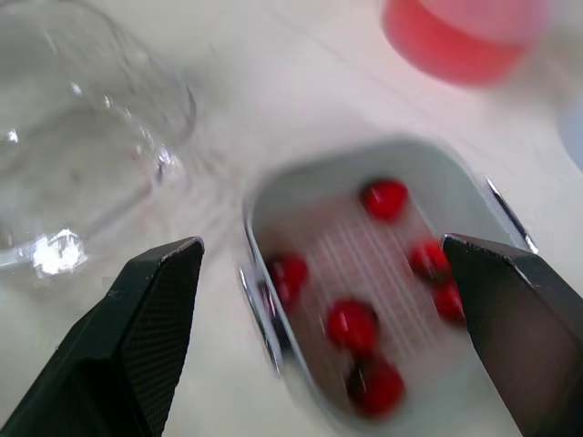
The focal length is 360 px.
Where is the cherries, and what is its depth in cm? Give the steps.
Pixel: (353, 323)
Endpoints: (327, 313), (377, 338)
Apparent size = sqrt((377 - 327)^2 + (338 - 313)^2) = 56 px
Actual size ≈ 3.2 cm
Depth = focal length * actual size / apparent size = 360 * 3.2 / 56 = 20.6 cm
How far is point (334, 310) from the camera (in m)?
0.21
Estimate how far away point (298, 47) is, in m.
0.35
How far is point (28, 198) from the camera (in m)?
0.24
